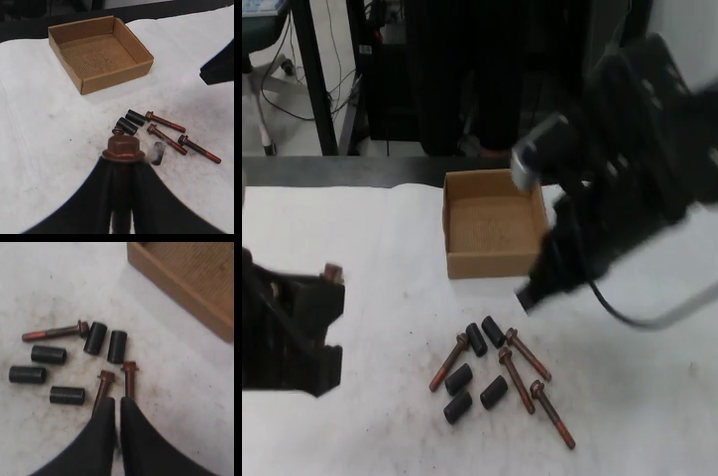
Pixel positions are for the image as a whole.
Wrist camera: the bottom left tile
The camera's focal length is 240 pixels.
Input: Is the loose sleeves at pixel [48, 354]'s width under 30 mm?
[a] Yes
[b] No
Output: a
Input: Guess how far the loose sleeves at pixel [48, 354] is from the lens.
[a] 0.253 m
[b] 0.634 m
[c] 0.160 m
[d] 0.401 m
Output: a
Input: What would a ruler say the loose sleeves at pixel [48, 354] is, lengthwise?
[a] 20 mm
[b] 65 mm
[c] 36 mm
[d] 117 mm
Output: c
